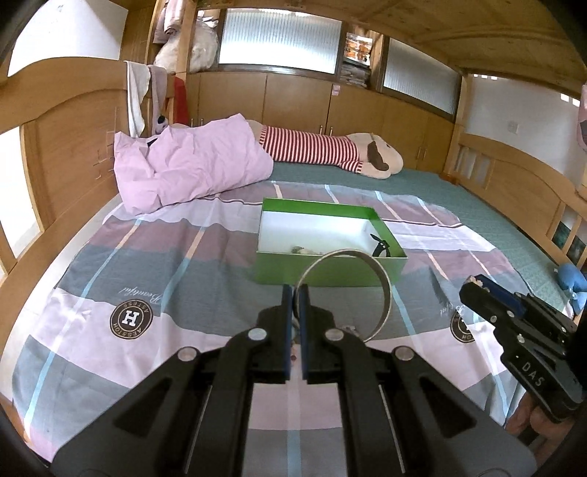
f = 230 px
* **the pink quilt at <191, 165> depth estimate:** 59.5 cm
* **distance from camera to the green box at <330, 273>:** 38.0 cm
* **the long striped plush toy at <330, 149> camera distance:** 107.4 cm
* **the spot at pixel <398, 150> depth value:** 136.6 cm
